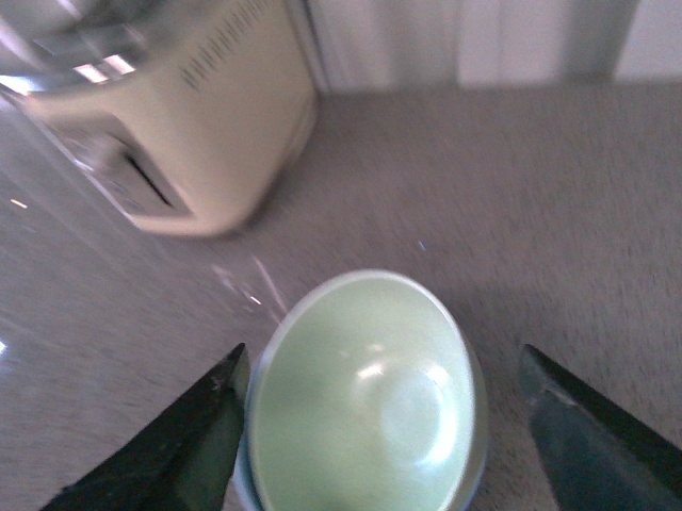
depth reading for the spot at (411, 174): 402 mm.
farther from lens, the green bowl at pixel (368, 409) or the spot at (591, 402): The green bowl at pixel (368, 409).
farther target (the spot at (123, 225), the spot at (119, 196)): The spot at (123, 225).
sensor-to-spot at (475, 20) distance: 401 mm.
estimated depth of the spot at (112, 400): 330 mm.
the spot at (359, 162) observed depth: 430 mm.
